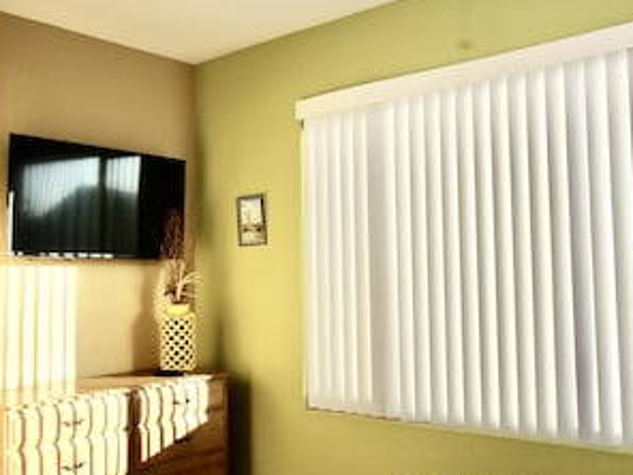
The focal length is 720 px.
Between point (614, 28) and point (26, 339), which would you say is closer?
point (614, 28)

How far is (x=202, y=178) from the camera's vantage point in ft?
14.2

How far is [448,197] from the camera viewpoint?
123 inches

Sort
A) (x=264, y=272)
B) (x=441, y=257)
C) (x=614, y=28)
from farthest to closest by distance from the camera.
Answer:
(x=264, y=272), (x=441, y=257), (x=614, y=28)

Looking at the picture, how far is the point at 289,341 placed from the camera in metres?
3.80

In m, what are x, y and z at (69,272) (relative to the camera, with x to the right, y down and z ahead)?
(-1.22, 0.18, 3.76)

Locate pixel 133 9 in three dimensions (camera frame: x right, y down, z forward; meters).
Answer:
(-0.86, -1.09, 3.53)

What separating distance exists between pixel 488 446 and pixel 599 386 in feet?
1.88

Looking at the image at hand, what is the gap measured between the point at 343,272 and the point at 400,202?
1.58 feet

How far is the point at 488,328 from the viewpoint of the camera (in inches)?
117

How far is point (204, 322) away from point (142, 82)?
1.40m

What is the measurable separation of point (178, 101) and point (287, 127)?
33.2 inches

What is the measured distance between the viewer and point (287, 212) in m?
3.83

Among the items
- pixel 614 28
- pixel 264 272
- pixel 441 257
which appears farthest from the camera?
pixel 264 272

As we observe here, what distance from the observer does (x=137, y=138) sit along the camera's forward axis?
13.5 ft

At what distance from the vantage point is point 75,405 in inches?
125

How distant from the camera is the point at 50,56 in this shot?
376 centimetres

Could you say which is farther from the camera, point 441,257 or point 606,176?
point 441,257

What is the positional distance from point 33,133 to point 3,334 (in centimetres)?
97

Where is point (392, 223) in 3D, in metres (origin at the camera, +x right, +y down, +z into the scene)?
(0.36, -0.06, 3.33)

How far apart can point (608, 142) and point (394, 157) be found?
3.34ft

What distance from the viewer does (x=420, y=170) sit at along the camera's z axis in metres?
3.22

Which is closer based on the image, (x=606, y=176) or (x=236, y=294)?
(x=606, y=176)
